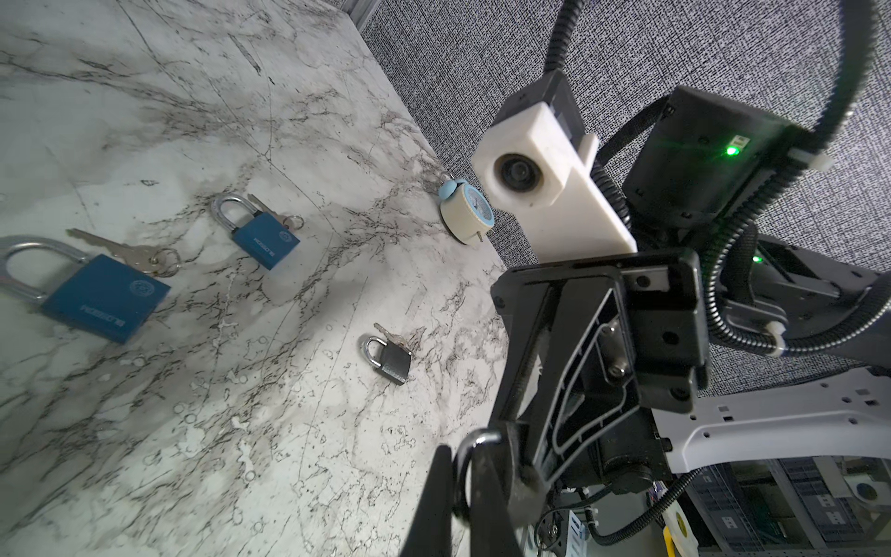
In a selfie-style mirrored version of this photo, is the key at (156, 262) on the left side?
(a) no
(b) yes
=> (a) no
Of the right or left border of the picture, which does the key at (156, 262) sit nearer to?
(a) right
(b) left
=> (b) left
